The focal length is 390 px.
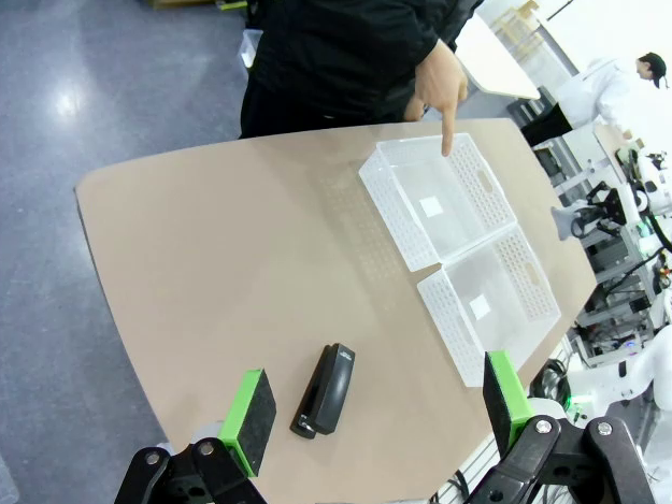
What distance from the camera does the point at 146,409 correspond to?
107.9 cm

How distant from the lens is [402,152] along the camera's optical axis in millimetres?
663

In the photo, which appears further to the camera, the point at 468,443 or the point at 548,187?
the point at 548,187

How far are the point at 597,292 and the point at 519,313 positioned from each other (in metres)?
2.164

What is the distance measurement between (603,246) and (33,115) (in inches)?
131.23

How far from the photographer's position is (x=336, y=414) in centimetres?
41.0

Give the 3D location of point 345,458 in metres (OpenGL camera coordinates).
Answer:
(0.012, -0.261, -0.448)

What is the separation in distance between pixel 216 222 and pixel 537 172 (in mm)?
976

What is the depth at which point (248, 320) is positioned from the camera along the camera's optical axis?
45.8cm

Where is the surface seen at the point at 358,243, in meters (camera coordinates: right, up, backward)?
(0.034, 0.013, -0.592)

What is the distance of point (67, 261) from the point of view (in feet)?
3.649

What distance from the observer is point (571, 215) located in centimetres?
66.8

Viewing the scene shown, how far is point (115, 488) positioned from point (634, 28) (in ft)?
14.446

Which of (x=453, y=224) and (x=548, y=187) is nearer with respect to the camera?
(x=453, y=224)

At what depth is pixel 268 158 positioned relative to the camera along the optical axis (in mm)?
564

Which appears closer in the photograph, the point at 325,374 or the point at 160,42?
the point at 325,374

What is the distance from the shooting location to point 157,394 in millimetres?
370

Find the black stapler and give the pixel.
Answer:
(328, 388)
